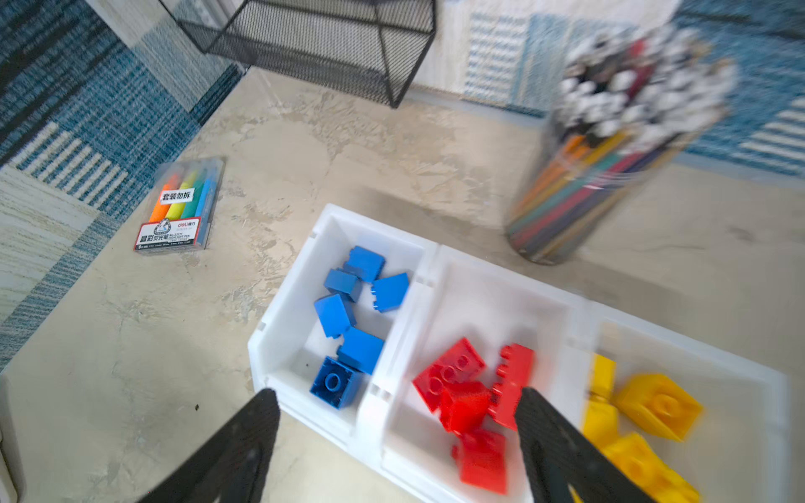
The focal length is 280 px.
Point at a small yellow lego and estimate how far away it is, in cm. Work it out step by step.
Pixel: (652, 400)
Opposite edges: (641, 427), (676, 384)
Span in pixels = sqrt((676 - 641)^2 + (427 - 384)^2) = 55 px
Actual span ≈ 4.3 cm
Depth = focal length * actual span / span in pixels = 280 * 4.3 / 55 = 21.9 cm
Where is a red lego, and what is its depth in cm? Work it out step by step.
Pixel: (459, 364)
Opposite edges: (422, 396), (475, 351)
Span in pixels = sqrt((475 - 422)^2 + (396 - 351)^2) = 70 px
Actual span ≈ 6.3 cm
Depth = focal length * actual span / span in pixels = 280 * 6.3 / 70 = 25.2 cm
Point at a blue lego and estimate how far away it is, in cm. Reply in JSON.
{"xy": [336, 383], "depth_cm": 26.8}
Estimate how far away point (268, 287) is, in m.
0.351
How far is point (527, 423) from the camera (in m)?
0.088
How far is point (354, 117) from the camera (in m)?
0.443
